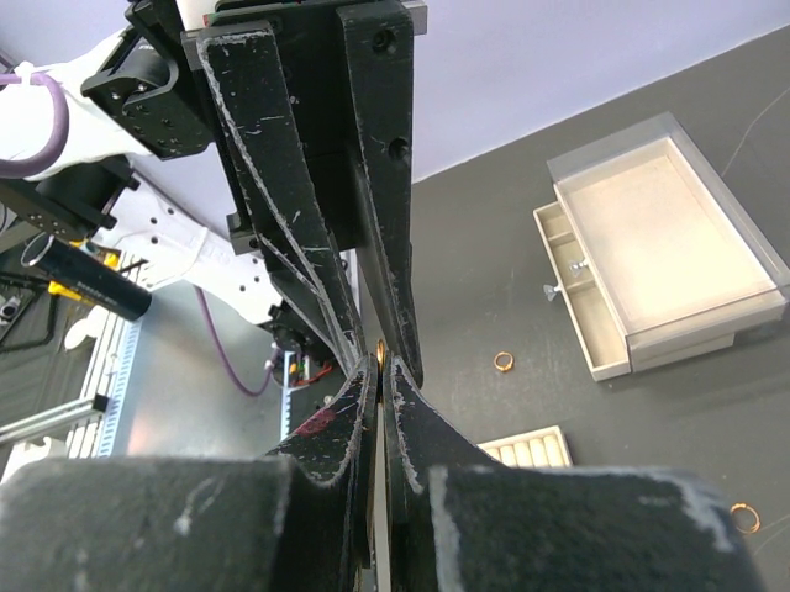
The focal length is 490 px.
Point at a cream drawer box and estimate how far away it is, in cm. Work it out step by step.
Pixel: (664, 268)
Opposite edges: (615, 134), (702, 353)
Span in the image = sqrt((702 - 615)^2 + (353 - 134)^2) = 236 px
Real span ≈ 25.1 cm
Depth = focal length * real span / span in the image = 490 * 25.1 / 236 = 52.1 cm
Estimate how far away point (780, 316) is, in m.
0.427
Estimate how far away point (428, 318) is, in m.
0.643
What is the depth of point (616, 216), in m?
0.538
